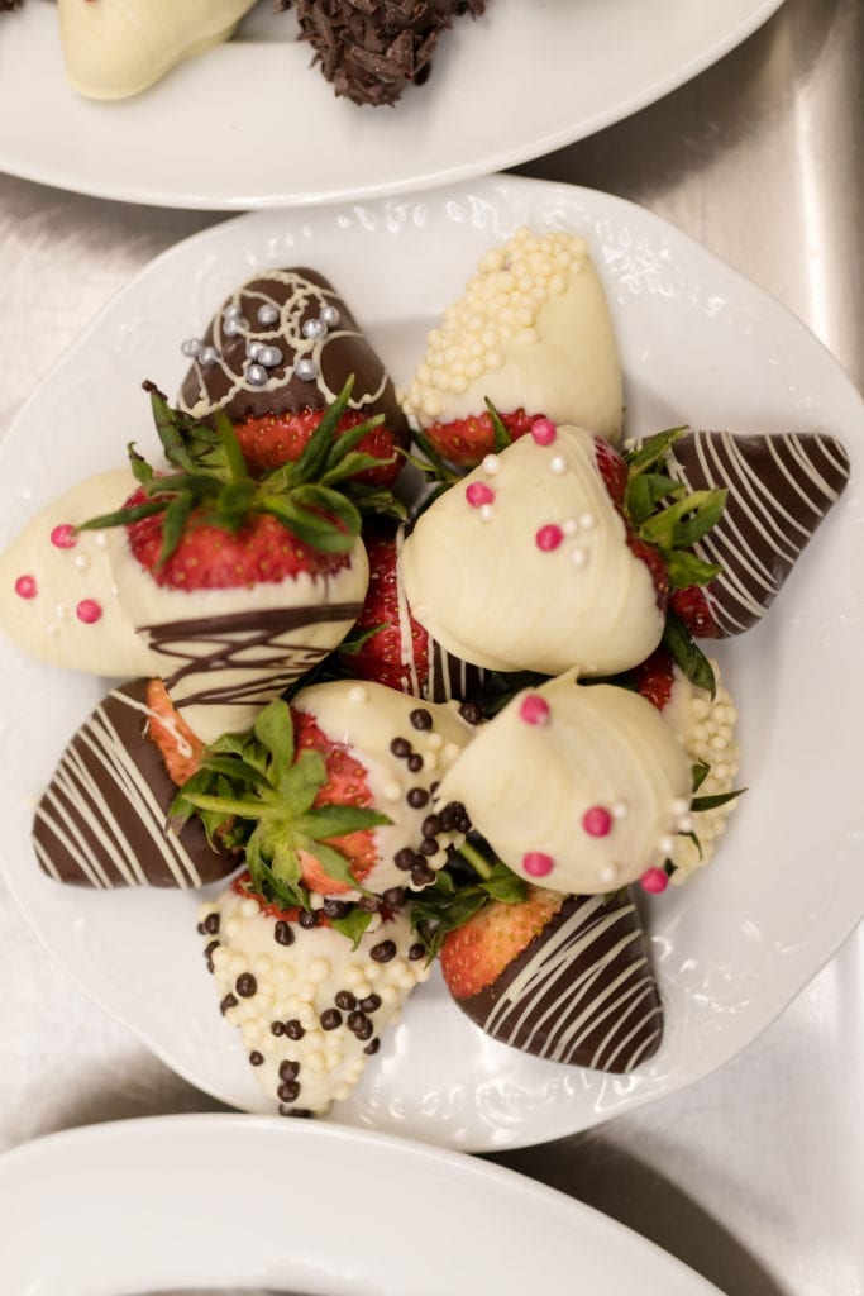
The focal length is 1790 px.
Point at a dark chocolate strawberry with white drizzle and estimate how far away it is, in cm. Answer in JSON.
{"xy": [290, 372], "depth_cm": 36.4}
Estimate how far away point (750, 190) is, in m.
0.43
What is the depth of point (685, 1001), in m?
0.38
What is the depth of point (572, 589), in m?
0.34
